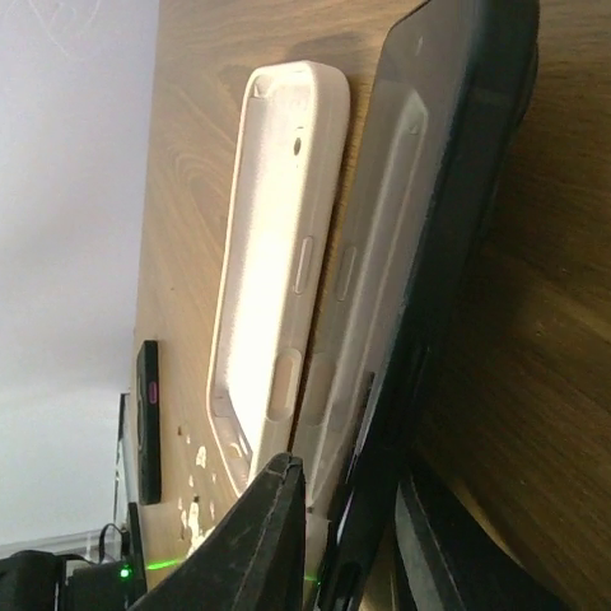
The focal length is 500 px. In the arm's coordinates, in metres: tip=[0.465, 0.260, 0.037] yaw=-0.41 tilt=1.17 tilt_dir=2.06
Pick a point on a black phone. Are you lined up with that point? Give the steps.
Black phone: pixel (465, 54)
Where the gripper would land if lowered straight down: (437, 468)
Error right in the image ~ 0.048 m
Error up in the image ~ 0.056 m
Image right, in the arm's axes = (cos(yaw), sin(yaw)) = (cos(-0.41), sin(-0.41)) = (0.917, -0.399)
Image up, in the arm's axes = (-sin(yaw), cos(yaw)) = (0.399, 0.917)
Move = error right * image right + error up * image up = 0.048 * (0.917, -0.399) + 0.056 * (0.399, 0.917) = (0.066, 0.032) m
Target = tip + move = (0.465, 0.260) + (0.066, 0.032) = (0.531, 0.292) m
Length of the move = sqrt(0.066**2 + 0.032**2) = 0.073 m
Lined up (within 0.02 m)? 0.073 >= 0.02, so no
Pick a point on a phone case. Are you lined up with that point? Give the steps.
Phone case: pixel (295, 102)
Where the gripper would land if lowered straight down: (437, 468)
Error right in the image ~ -0.058 m
Error up in the image ~ 0.114 m
Image right, in the arm's axes = (cos(yaw), sin(yaw)) = (cos(-0.41), sin(-0.41)) = (0.917, -0.399)
Image up, in the arm's axes = (-sin(yaw), cos(yaw)) = (0.399, 0.917)
Move = error right * image right + error up * image up = -0.058 * (0.917, -0.399) + 0.114 * (0.399, 0.917) = (-0.008, 0.128) m
Target = tip + move = (0.465, 0.260) + (-0.008, 0.128) = (0.457, 0.388) m
Length of the move = sqrt((-0.008)**2 + 0.128**2) = 0.128 m
Lined up (within 0.02 m)? 0.128 >= 0.02, so no
